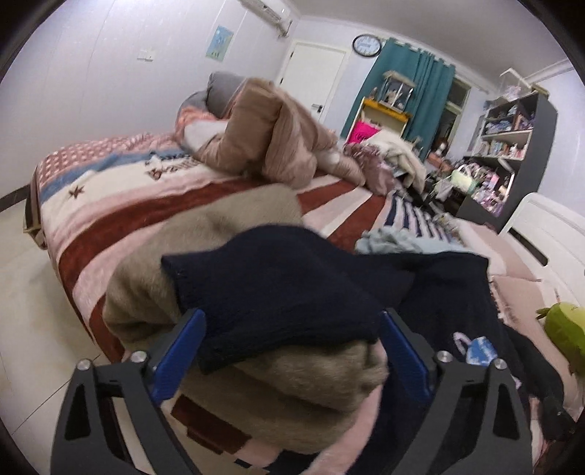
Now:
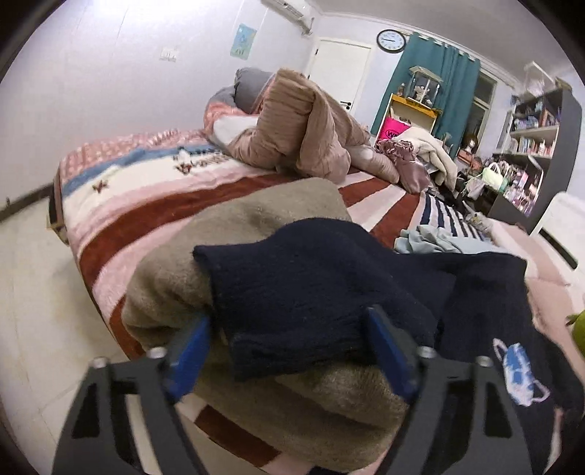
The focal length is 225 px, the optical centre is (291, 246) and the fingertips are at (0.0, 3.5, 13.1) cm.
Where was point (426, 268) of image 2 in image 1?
[384, 268]
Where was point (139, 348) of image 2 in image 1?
[118, 345]
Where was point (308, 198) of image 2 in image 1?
[264, 205]
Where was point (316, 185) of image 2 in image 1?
[273, 192]
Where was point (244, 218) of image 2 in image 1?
[206, 225]
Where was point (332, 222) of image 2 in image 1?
[284, 228]
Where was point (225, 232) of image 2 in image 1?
[189, 239]
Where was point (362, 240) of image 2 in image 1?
[315, 243]
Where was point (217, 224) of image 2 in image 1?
[183, 232]
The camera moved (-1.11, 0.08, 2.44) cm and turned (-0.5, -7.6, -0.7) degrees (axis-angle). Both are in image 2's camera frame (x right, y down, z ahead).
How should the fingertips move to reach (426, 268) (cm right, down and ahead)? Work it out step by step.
Match in image 1: (384, 268)
Lens distortion: too large to triangulate
Depth: about 27.9 cm
Right of the camera: about 19.3 cm
Down from the camera: about 3.1 cm
Offset = (right, down, depth) - fingertips = (19.3, 3.1, 27.9) - (0.0, 3.5, 13.1) = (19.3, -0.4, 14.8) cm
Between the fingers? no
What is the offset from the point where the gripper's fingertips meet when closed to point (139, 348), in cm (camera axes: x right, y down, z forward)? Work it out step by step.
Match in image 1: (118, 345)
Lens distortion: too large to triangulate
Depth: about 16.9 cm
Right of the camera: about -15.3 cm
Down from the camera: about 10.2 cm
Offset = (right, down, depth) - fingertips = (-15.3, 10.2, 16.9) - (0.0, 3.5, 13.1) = (-15.3, 6.7, 3.8) cm
Between the fingers? no
